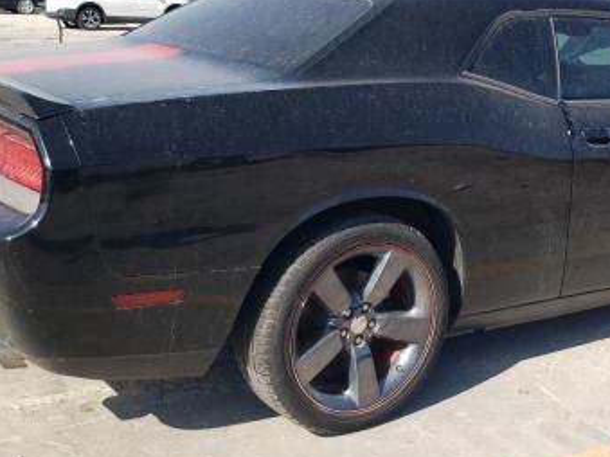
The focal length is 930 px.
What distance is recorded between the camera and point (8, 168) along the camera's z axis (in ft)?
9.71

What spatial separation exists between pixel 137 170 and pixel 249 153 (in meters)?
0.36

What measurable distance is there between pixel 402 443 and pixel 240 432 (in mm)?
583

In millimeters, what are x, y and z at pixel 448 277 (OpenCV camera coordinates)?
(551, 190, 3542)

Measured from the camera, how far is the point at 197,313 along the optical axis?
9.86ft

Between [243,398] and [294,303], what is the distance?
2.36ft

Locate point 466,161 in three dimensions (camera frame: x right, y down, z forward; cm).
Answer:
(59, -25, 337)

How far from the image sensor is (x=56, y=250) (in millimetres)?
2750

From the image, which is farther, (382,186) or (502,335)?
(502,335)

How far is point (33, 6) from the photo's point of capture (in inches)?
1286

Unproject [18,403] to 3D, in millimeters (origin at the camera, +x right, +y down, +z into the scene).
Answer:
(-1056, 650, 3622)

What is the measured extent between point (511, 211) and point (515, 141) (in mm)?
268

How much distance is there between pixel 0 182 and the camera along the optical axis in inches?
118

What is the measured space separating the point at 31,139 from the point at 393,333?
1.42m

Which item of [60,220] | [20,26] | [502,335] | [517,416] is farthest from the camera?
[20,26]

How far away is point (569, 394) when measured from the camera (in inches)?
147

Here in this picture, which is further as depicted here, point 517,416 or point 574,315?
point 574,315

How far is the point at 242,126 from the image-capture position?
2.97 metres

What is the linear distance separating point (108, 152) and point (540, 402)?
198cm

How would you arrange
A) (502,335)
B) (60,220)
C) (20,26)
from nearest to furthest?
(60,220), (502,335), (20,26)

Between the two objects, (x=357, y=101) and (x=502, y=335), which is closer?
(x=357, y=101)

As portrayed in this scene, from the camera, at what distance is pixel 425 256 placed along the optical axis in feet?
11.0

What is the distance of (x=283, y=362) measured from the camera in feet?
10.5
